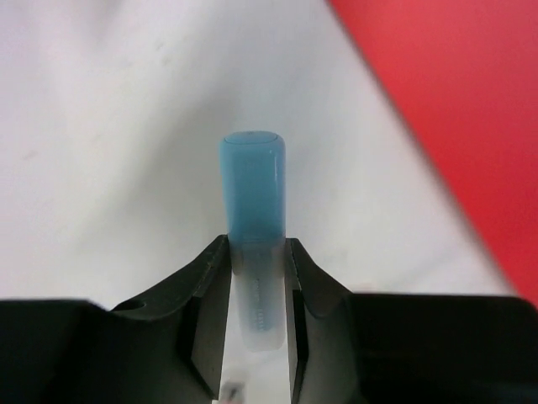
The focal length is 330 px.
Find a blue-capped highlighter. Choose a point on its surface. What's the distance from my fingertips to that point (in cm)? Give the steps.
Where the fingertips would meet: at (258, 242), depth ≈ 14.9 cm
Blue-capped highlighter: at (253, 156), depth ≈ 11.7 cm
Forward = object depth - fingertip depth = 11.7 - 14.9 = -3.2 cm
Right of the fingertips ≈ 0.0 cm
Down from the fingertips ≈ -3.4 cm
Total distance = sqrt(forward^2 + right^2 + down^2) = sqrt((-3.2)^2 + 0.0^2 + (-3.4)^2) = 4.7 cm
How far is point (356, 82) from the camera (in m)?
0.137
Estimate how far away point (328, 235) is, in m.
0.187
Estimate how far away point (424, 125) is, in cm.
14.4
